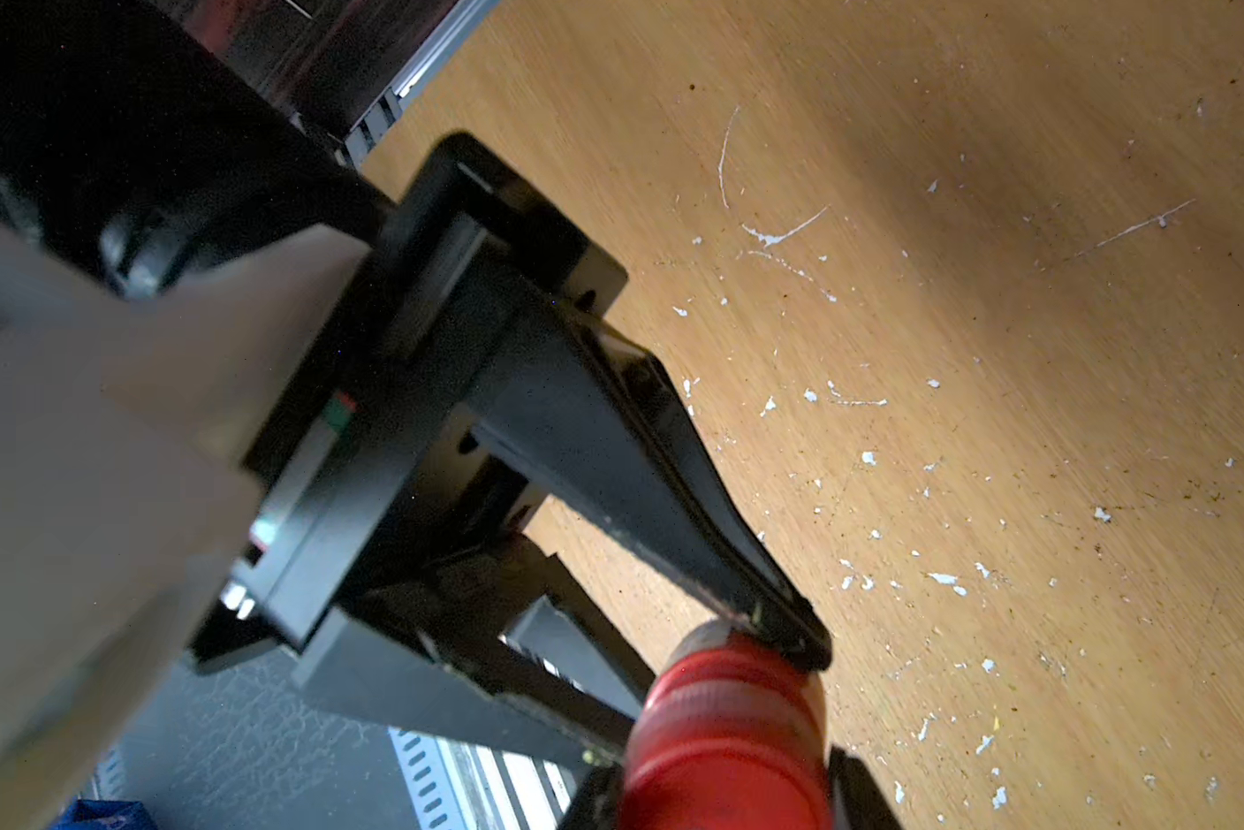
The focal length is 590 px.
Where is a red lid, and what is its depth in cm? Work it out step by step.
Position in the image: (723, 813)
Edge pixels: (623, 794), (827, 794)
Size in pixels = 827 - 623 = 204 px
True size ≈ 2.9 cm
Depth = focal length · true size / size in pixels = 590 · 2.9 / 204 = 8.4 cm
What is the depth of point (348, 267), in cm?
9.3
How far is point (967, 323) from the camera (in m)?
0.324
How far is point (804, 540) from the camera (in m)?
0.349
